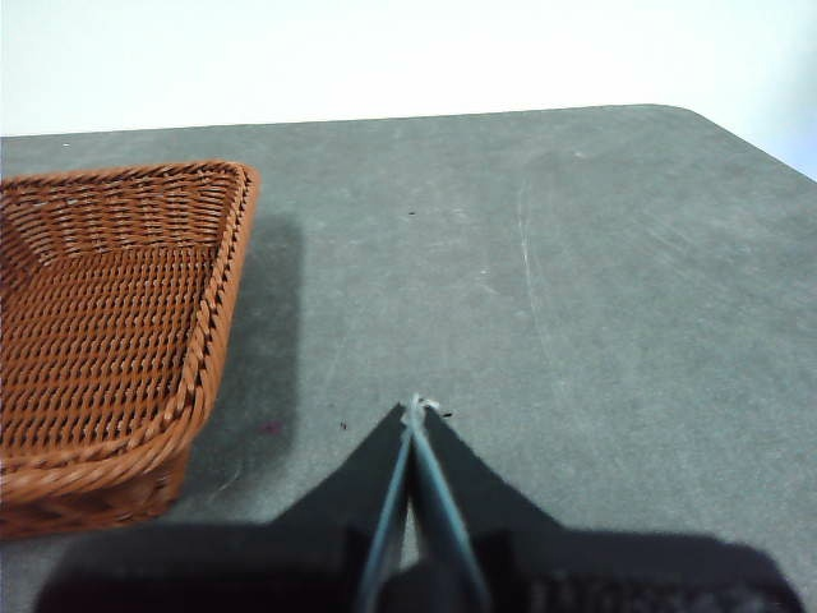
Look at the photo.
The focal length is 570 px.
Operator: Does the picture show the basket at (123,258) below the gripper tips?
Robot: no
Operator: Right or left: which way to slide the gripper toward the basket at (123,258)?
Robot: left
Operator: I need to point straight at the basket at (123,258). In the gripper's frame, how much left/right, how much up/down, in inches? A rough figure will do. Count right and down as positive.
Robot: [-8, 2]
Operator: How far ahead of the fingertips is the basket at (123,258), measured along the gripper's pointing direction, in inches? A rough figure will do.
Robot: 11
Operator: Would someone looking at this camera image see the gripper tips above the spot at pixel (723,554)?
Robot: yes
